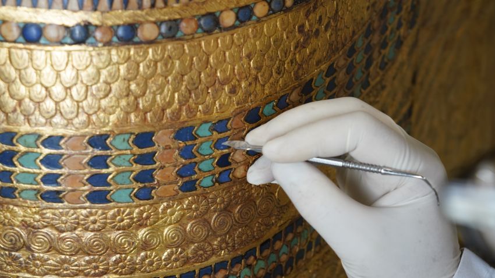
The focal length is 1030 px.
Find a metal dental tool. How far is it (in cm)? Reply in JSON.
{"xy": [342, 164], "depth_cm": 68.5}
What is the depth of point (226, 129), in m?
0.693
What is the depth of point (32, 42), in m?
0.637
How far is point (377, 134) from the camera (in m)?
0.694
